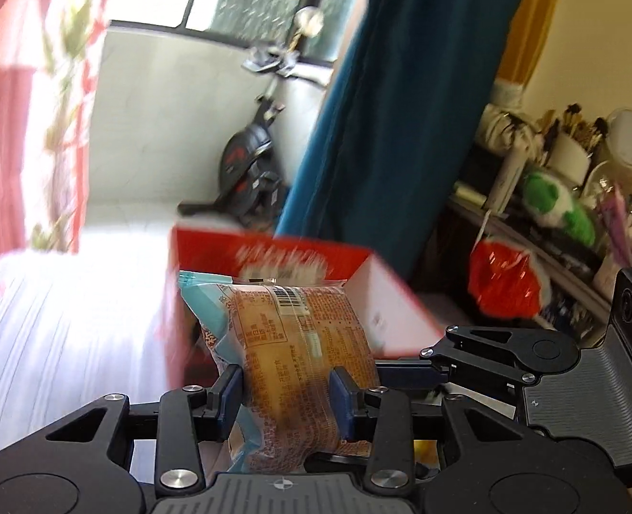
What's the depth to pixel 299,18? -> 1945 mm
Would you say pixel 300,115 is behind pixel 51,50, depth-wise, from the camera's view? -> yes
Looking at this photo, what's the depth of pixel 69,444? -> 56 mm
